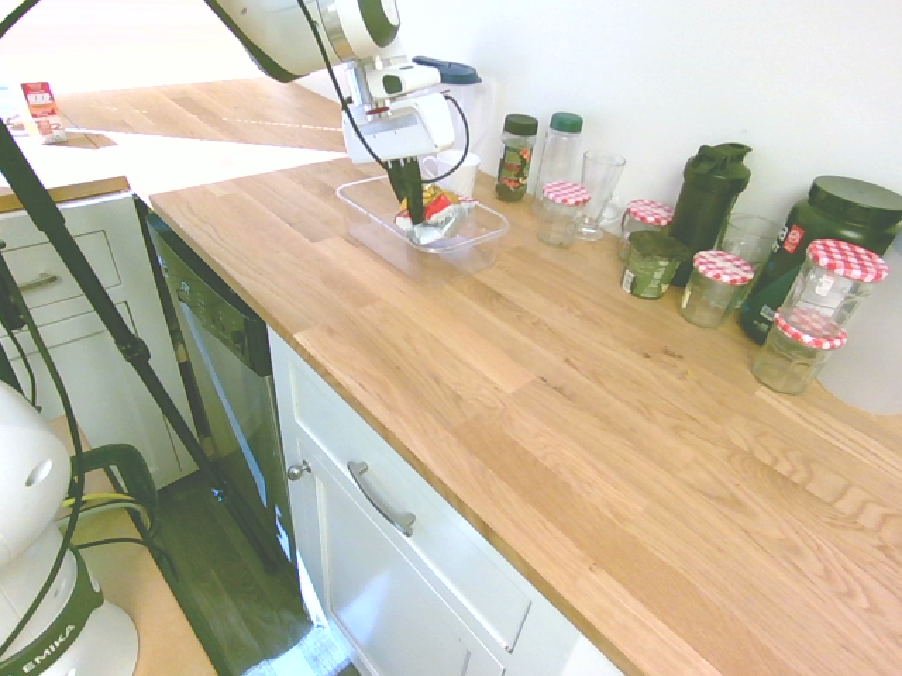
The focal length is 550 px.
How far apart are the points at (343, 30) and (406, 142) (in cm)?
16.6
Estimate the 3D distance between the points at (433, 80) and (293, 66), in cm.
17.3
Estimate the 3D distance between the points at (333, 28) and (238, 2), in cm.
10.6
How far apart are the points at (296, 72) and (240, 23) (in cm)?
9.9
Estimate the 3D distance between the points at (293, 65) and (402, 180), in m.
0.21
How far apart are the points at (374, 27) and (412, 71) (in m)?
0.09
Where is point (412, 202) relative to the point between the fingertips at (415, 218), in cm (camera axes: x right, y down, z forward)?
-0.2, -1.9, -2.6
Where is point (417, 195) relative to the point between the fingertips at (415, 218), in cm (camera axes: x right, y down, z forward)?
0.6, -3.1, -2.2
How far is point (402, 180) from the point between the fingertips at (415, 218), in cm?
6.1
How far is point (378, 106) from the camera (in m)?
0.74
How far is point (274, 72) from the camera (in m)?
0.65
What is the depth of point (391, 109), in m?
0.73
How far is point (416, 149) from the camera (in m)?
0.74
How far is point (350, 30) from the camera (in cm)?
61.1
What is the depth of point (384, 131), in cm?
76.5
